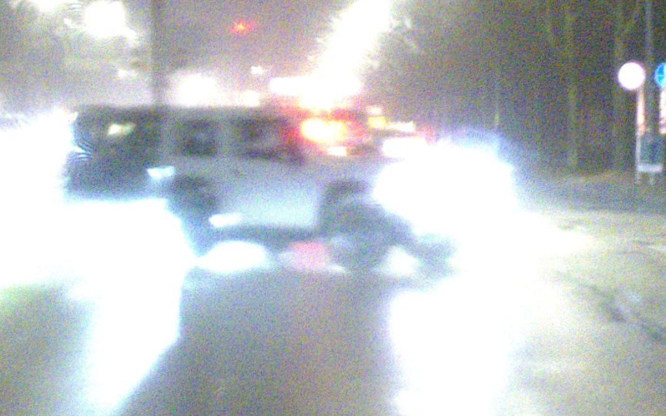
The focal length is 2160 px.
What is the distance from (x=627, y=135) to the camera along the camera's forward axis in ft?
173

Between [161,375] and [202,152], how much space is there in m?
10.1

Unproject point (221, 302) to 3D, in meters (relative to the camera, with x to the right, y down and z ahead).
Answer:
(-1.02, 0.86, 19.64)

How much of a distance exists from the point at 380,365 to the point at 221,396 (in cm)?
223

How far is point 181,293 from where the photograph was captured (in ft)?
64.3

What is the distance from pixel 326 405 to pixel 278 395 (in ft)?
1.51

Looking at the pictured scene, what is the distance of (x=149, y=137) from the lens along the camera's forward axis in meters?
23.7

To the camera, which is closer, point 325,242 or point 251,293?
point 251,293

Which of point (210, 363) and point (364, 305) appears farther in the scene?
point (364, 305)

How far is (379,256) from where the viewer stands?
22452 mm

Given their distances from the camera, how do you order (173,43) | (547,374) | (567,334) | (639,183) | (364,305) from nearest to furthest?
1. (547,374)
2. (567,334)
3. (364,305)
4. (173,43)
5. (639,183)

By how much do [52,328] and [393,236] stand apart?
6423 mm

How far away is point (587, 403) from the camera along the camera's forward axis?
40.4 feet

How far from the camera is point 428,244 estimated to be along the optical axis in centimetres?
2244

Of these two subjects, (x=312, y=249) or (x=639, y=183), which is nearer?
(x=312, y=249)

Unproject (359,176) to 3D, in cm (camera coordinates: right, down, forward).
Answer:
(27, -33, 2232)

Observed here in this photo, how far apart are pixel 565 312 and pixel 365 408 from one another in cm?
620

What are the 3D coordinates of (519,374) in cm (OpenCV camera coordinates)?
(118, 105, 1368)

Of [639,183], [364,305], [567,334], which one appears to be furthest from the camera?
[639,183]

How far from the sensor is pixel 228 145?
2337cm

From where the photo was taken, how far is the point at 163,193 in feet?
78.5

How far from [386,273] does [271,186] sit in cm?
179

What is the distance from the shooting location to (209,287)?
20.2 m
